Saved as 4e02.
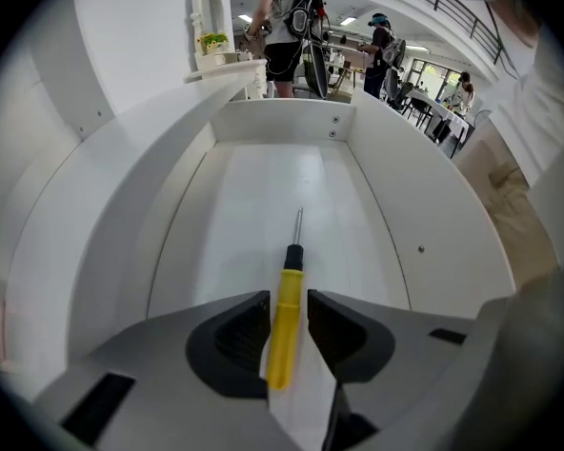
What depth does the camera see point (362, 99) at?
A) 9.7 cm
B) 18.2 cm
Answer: B
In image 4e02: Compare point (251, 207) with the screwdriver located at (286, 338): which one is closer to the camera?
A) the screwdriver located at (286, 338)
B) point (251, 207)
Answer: A
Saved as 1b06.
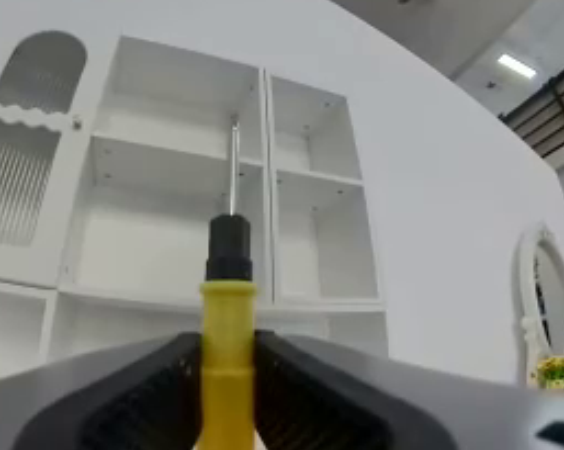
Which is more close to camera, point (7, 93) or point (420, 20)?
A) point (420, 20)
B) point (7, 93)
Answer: B
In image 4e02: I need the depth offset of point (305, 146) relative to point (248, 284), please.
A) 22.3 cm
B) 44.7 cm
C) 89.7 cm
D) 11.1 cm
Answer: D
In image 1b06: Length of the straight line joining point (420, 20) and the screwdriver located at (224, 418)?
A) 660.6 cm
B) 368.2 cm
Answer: A
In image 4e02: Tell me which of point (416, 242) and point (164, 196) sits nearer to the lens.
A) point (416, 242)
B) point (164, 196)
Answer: A
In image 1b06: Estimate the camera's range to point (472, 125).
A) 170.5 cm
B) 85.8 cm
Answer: A
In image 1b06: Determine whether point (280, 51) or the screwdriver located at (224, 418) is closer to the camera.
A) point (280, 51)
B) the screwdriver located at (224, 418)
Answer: B
